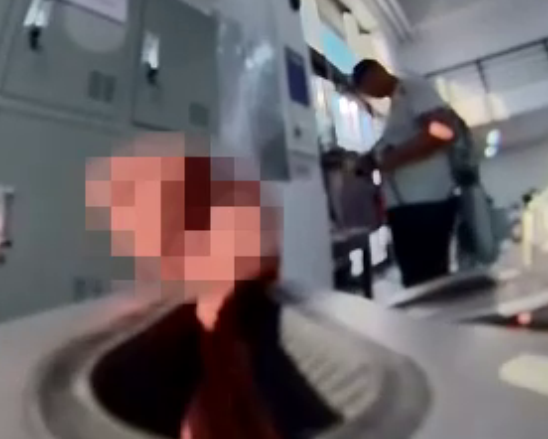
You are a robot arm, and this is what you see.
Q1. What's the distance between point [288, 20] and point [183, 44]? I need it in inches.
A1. 72.9

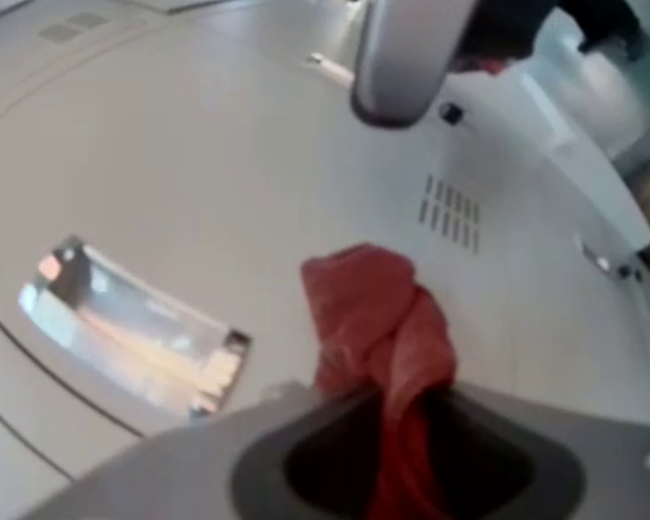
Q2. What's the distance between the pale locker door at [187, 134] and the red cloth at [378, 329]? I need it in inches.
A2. 6.5

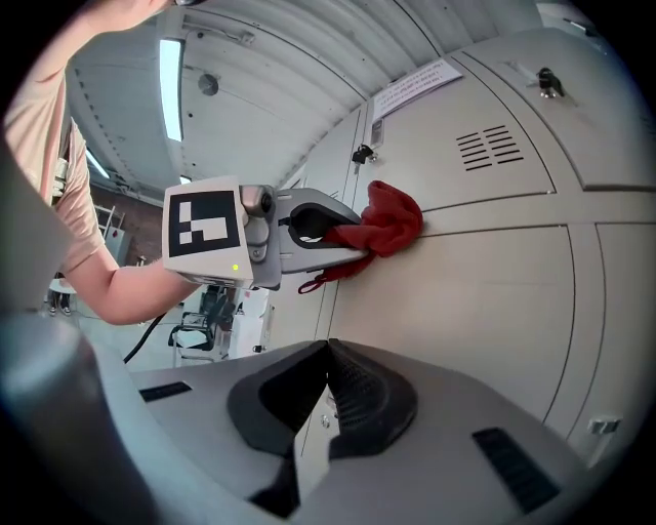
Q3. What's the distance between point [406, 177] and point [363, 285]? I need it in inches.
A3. 6.2

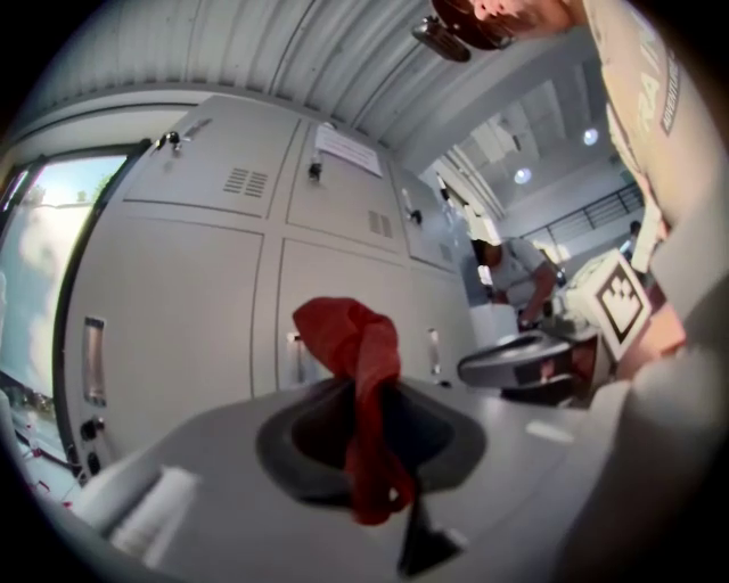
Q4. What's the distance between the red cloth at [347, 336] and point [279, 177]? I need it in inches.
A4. 13.0

